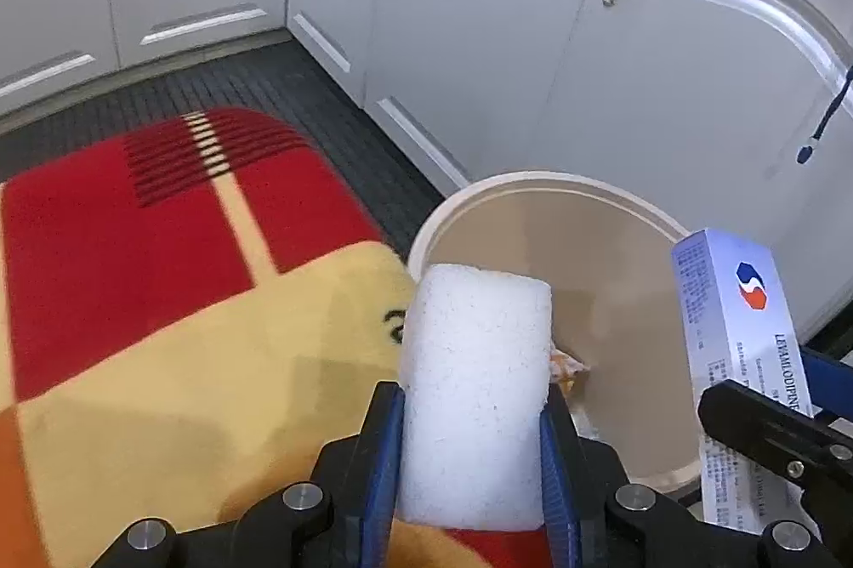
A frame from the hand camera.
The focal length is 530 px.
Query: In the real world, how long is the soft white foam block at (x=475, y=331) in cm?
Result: Approx. 5.6 centimeters.
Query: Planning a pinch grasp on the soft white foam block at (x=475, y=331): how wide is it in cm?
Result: Approx. 3.0 centimeters.
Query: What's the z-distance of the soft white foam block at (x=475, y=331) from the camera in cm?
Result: Approx. 11.1 centimeters.
